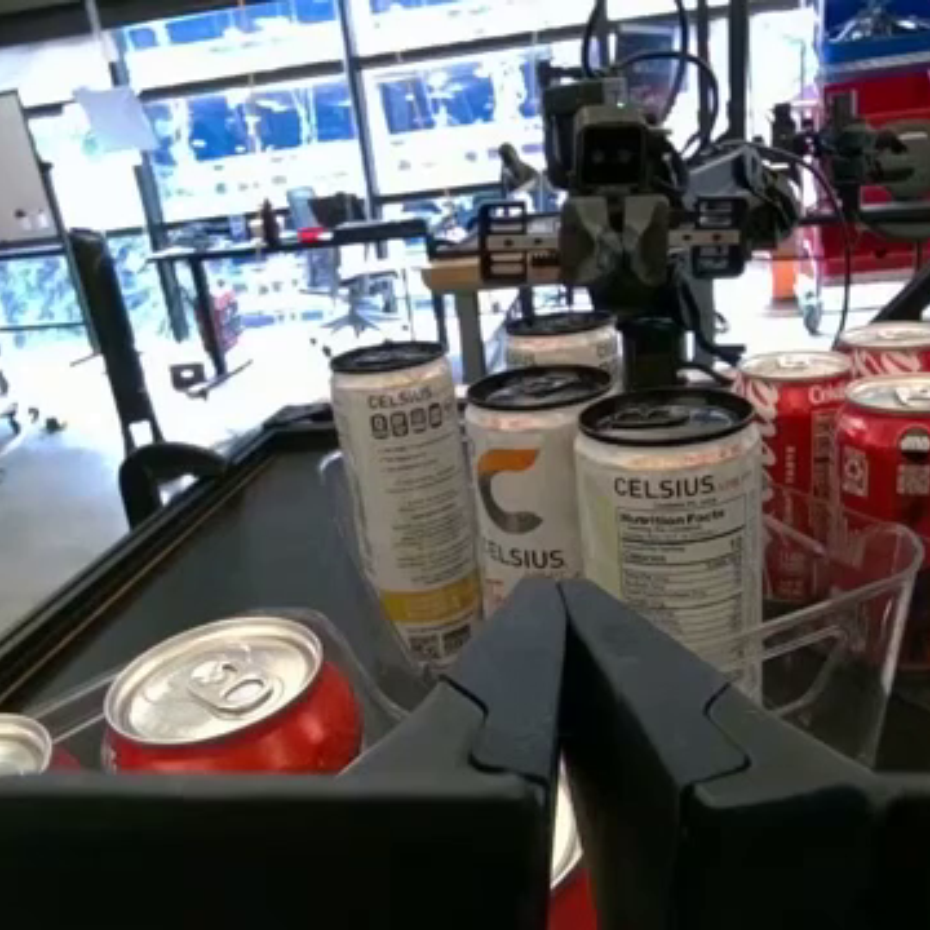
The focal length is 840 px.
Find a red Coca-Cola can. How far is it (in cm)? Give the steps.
Position in the image: (233, 701)
Edge pixels: (109, 693), (352, 693)
Span in the image = 352 - 109 = 243 px
True span ≈ 6.8 cm
Distance from the camera = focal length * true span / span in the image = 840 * 6.8 / 243 = 23.5 cm
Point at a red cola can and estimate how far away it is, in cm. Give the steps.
Position in the image: (918, 424)
Edge pixels: (917, 375), (917, 670)
Span in the image = 670 - 375 = 295 px
True span ≈ 13.3 cm
Distance from the camera = focal length * true span / span in the image = 840 * 13.3 / 295 = 37.9 cm
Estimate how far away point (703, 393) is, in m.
0.311
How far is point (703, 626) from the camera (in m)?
0.296
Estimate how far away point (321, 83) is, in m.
4.077
